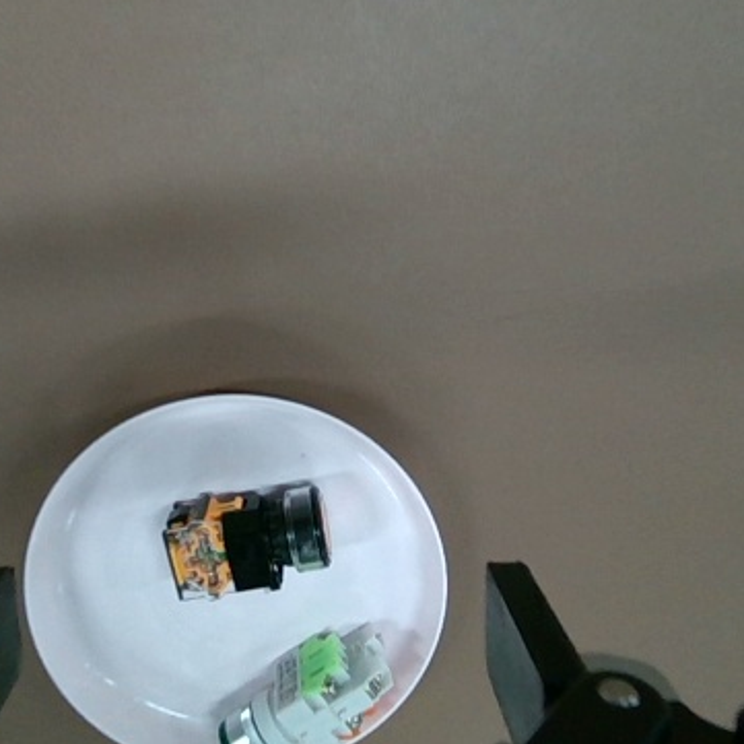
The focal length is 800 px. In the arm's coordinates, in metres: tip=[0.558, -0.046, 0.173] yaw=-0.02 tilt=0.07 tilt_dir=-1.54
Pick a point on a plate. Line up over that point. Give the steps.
Plate: pixel (104, 619)
Where the gripper would land: (272, 348)
Offset right in the picture ≈ -0.079 m
Offset up in the picture ≈ -0.128 m
Picture right, in the arm's axes = (cos(yaw), sin(yaw)) = (cos(-0.02), sin(-0.02)) = (1.000, -0.020)
Picture up, in the arm's axes = (-sin(yaw), cos(yaw)) = (0.020, 1.000)
Move = offset right × picture right + offset up × picture up = -0.079 × (1.000, -0.020) + (-0.128) × (0.020, 1.000) = (-0.082, -0.126) m
Target = tip + move = (0.558, -0.046) + (-0.082, -0.126) = (0.476, -0.172) m
Distance to move = √((-0.082)² + (-0.126)²) = 0.150 m
Lined up before moving (within 0.02 m)? 0.150 ≥ 0.02, so no
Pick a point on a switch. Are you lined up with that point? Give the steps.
Switch: pixel (242, 545)
Where the gripper would land: (272, 348)
Offset right in the picture ≈ -0.013 m
Offset up in the picture ≈ -0.074 m
Picture right, in the arm's axes = (cos(yaw), sin(yaw)) = (cos(-0.02), sin(-0.02)) = (1.000, -0.020)
Picture up, in the arm's axes = (-sin(yaw), cos(yaw)) = (0.020, 1.000)
Move = offset right × picture right + offset up × picture up = -0.013 × (1.000, -0.020) + (-0.074) × (0.020, 1.000) = (-0.014, -0.074) m
Target = tip + move = (0.558, -0.046) + (-0.014, -0.074) = (0.544, -0.120) m
Distance to move = √((-0.014)² + (-0.074)²) = 0.075 m
Lined up (within 0.02 m)? 0.075 ≥ 0.02, so no
